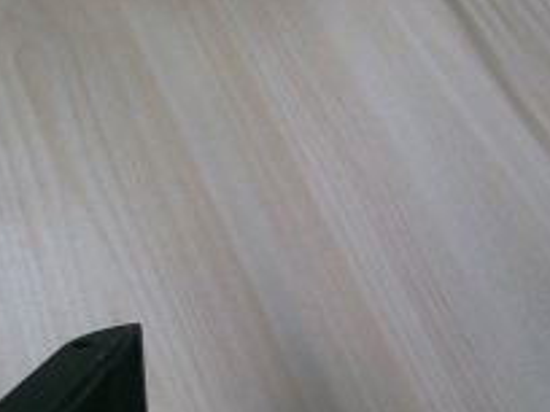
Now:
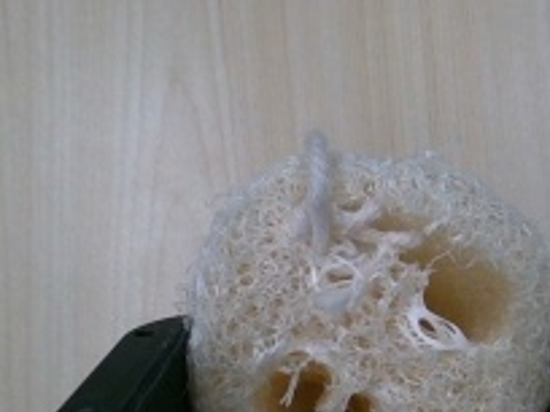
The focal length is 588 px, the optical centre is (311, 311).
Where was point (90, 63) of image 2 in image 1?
out of view
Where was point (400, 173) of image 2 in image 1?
out of view
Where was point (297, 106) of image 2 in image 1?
out of view
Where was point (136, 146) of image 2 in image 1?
out of view
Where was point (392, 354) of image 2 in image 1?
out of view
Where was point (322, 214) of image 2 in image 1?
out of view
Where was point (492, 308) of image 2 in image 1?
out of view
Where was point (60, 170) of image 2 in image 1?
out of view
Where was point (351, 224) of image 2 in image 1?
out of view
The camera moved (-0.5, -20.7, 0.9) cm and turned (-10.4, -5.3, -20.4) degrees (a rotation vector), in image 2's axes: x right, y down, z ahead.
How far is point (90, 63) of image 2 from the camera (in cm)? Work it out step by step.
Same point in image 1: out of view, so can't triangulate
Estimated depth ~ 19.0 cm
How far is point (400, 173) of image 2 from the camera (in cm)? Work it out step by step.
Same point in image 1: out of view, so can't triangulate
Estimated depth ~ 8.6 cm
